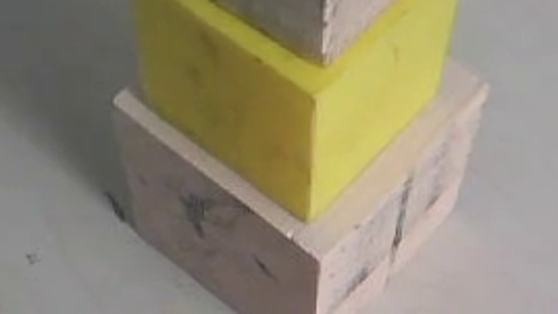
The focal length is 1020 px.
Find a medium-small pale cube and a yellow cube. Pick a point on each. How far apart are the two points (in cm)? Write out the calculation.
Medium-small pale cube: at (292, 275), depth ≈ 29.2 cm
Yellow cube: at (296, 125), depth ≈ 24.3 cm
Gap across the image ≈ 4.2 cm
Depth gap = 29.2 − 24.3 = 4.9 cm
Straight-line distance = √(gap across the image² + depth gap²) = √(4.2² + 4.9²) = 6.5 cm
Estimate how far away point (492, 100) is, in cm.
41.0
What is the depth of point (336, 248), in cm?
27.9
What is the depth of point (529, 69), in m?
0.421
